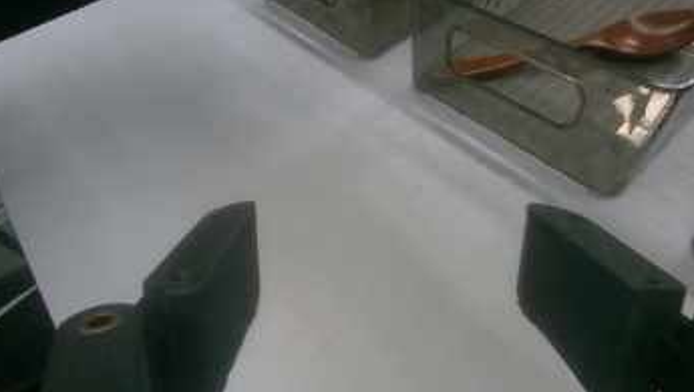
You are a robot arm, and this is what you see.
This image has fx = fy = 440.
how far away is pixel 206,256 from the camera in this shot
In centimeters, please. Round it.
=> 8 centimeters
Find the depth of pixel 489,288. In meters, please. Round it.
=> 0.21 meters
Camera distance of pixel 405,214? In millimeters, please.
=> 247 millimeters
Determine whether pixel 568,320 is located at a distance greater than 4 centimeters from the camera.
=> yes
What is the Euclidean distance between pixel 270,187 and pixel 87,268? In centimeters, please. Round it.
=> 11 centimeters
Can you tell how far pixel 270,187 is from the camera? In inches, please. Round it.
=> 11 inches
